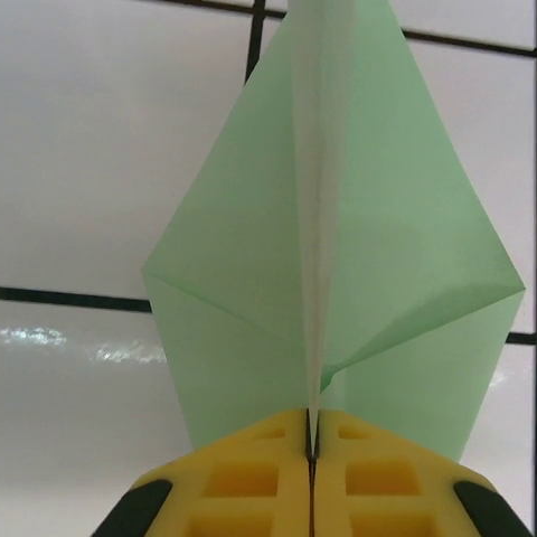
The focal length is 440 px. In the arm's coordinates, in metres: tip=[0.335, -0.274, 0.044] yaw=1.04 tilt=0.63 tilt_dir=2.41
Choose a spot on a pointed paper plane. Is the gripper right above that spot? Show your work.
Pointed paper plane: at (398, 225)
Spot straight below the gripper: (295, 409)
Error right in the image ~ 0.031 m
Error up in the image ~ 0.054 m
Image right, in the arm's axes = (cos(yaw), sin(yaw)) = (cos(1.04), sin(1.04)) = (0.506, 0.862)
Image up, in the arm's axes = (-sin(yaw), cos(yaw)) = (-0.862, 0.506)
Move = error right * image right + error up * image up = 0.031 * (0.506, 0.862) + 0.054 * (-0.862, 0.506) = (-0.031, 0.054) m
Goal = tip + move = (0.335, -0.274) + (-0.031, 0.054) = (0.304, -0.220) m
Distance to move = sqrt((-0.031)**2 + 0.054**2) = 0.062 m
Lined up (within 0.02 m)? 0.062 >= 0.02, so no
